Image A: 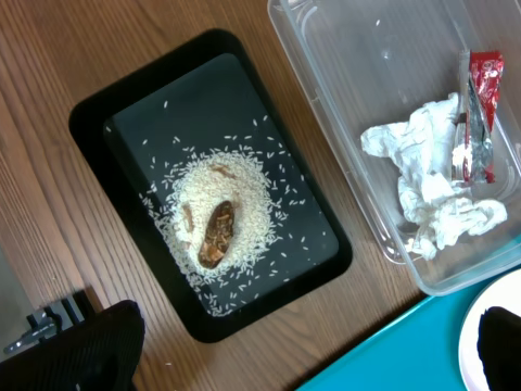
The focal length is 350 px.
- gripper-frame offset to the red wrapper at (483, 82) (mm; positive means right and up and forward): 163, 23, 279
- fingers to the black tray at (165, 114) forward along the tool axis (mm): 298
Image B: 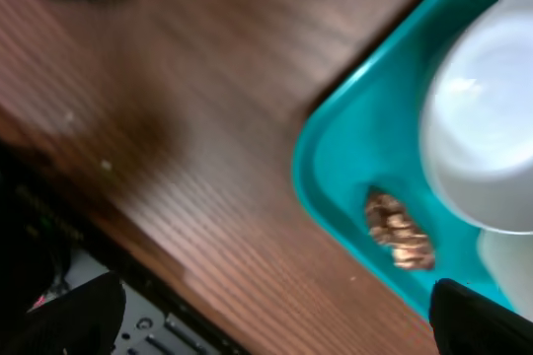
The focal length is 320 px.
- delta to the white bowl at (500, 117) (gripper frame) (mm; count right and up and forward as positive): 130, 22, 112
